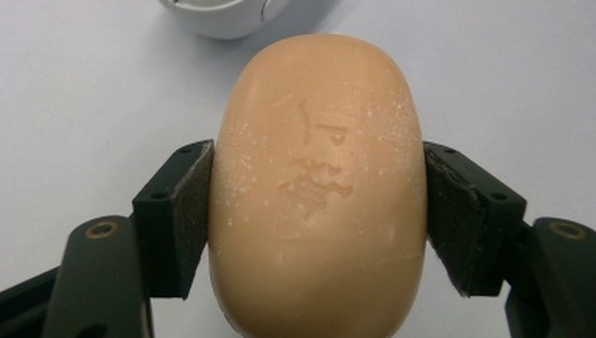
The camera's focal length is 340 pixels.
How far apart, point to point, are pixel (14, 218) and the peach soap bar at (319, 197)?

205 millimetres

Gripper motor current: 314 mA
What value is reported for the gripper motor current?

314 mA

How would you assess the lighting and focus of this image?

The lighting is soft and somewhat dim, and the central object is reasonably in focus.

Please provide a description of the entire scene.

A rounded, peach-coloured object resembling a bar of soap, with worn engraved markings, is positioned between two black gripper fingers. The background is a plain, pale surface. Part of a white, rounded object is visible at the top edge of the image.

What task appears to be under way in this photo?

Gripping a bar of soap

